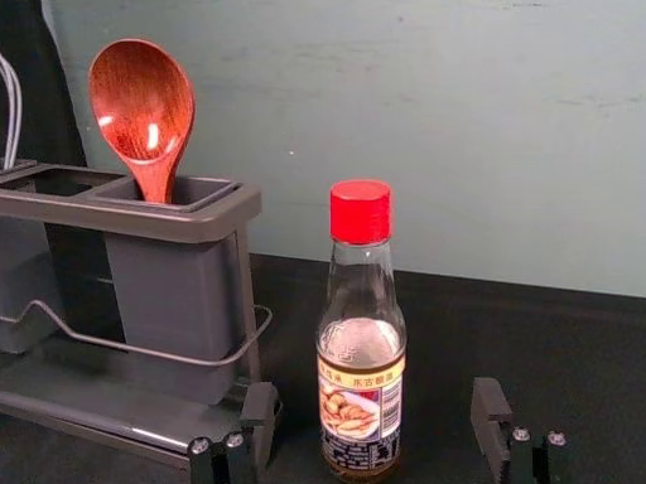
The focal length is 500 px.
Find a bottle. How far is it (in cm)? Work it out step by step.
Position in the image: (361, 396)
Edges: (317, 334), (405, 334)
Apparent size = 405 - 317 = 88 px
True size ≈ 4.4 cm
Distance from the camera = focal length * true size / apparent size = 500 * 4.4 / 88 = 25.0 cm
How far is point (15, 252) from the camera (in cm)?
31.5
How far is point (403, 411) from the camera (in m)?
0.34
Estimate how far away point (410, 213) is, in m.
0.82
